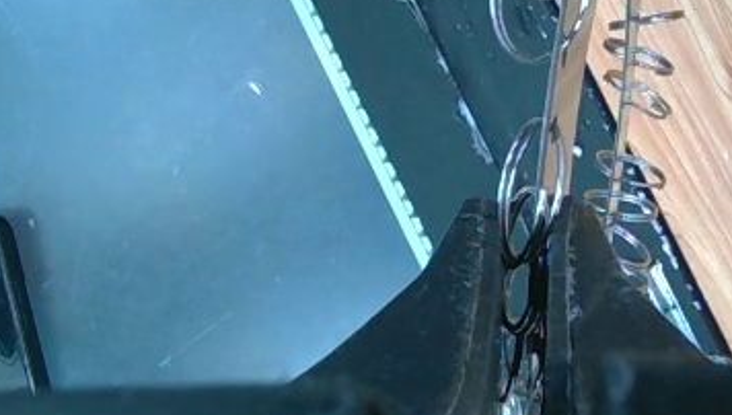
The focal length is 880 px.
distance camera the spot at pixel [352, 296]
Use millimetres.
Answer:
506
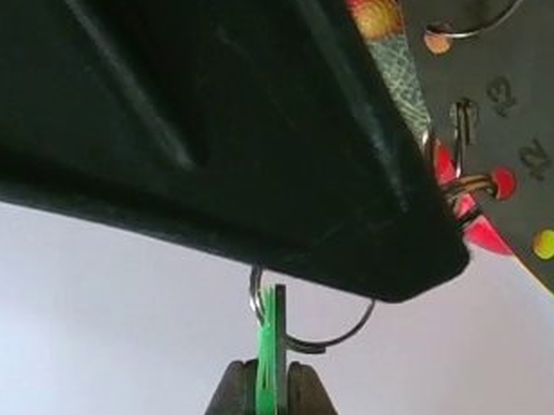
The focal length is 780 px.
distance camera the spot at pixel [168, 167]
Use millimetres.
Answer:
91
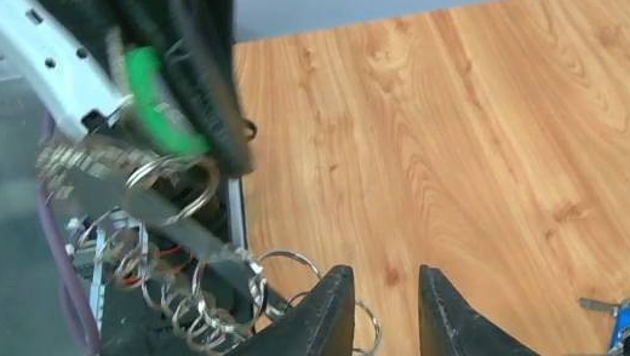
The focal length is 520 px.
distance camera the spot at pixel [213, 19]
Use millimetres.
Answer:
145
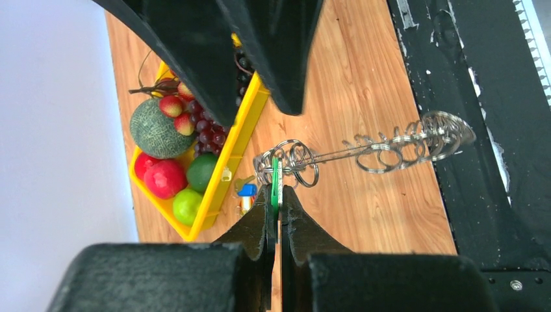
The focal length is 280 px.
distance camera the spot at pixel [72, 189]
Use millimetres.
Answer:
659
